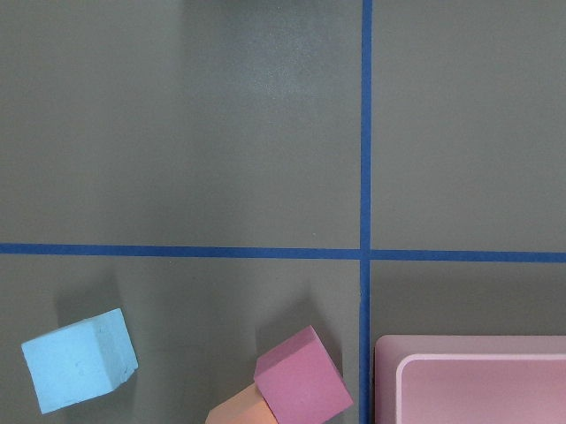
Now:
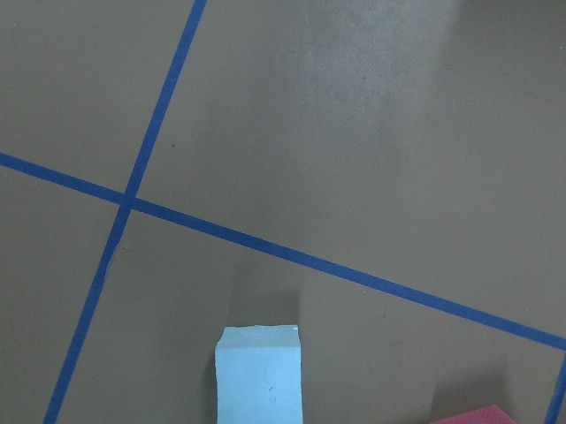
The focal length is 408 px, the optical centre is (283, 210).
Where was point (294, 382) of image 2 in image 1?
[96, 352]
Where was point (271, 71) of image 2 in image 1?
[38, 101]
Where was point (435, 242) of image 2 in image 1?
[219, 201]
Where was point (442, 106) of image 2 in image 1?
[192, 87]
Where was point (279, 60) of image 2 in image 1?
[43, 90]
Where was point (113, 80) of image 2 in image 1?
out of view
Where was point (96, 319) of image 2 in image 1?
out of view
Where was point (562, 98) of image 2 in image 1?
[291, 50]
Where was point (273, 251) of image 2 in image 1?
[82, 251]
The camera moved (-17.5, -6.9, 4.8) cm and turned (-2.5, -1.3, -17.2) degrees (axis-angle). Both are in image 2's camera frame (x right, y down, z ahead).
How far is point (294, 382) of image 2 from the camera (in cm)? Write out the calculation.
In image 1: (96, 352)
Lens distortion: small
With the camera's turn undone = (96, 352) rotated by (2.5, 1.3, 17.2) degrees = (79, 273)
Shift in x = 79 - 294 = -215 px
Pixels from centre = 79 - 283 = -204 px
Depth = (focal length * move right - pixels from centre * move ahead) / shift = (408 * (-17.5) - (-204) * 4.8) / (-215) = (-7140 - (-979.2)) / (-215) = -6160.8 / (-215) = 28.7 cm
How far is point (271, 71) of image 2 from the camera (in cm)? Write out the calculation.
In image 1: (38, 101)
Lens distortion: small
With the camera's turn undone = (38, 101) rotated by (2.5, 1.3, 17.2) degrees = (92, 16)
Shift in x = 92 - 271 = -179 px
Pixels from centre = 92 - 283 = -191 px
Depth = (focal length * move right - pixels from centre * move ahead) / shift = (408 * (-17.5) - (-191) * 4.8) / (-179) = (-7140 - (-916.8)) / (-179) = -6223.2 / (-179) = 34.8 cm
